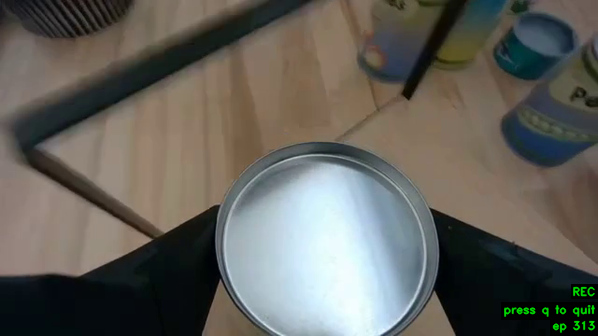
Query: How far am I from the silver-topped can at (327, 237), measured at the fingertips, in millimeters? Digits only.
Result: 17
